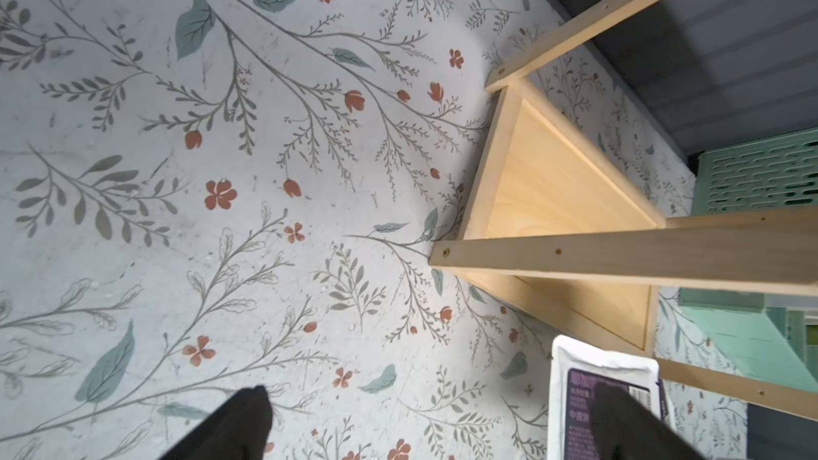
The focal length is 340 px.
(1) Is the purple pouch at <579, 381> less than 5 inches from the gripper's fingertips? Answer yes or no.
Solution: No
